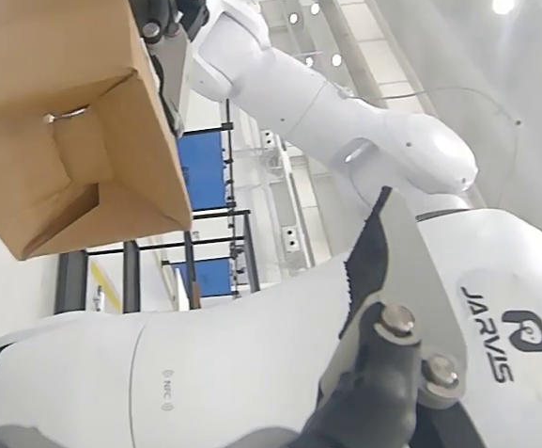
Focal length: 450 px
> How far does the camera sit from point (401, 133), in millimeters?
Around 549 millimeters.
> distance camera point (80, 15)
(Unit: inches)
Depth: 6.7 inches.
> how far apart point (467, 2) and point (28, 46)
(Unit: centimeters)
They're about 584.2 centimeters apart.
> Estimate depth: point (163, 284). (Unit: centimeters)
Maybe 372.0 centimeters.
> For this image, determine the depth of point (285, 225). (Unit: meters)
Roughly 5.741 meters from the viewpoint.
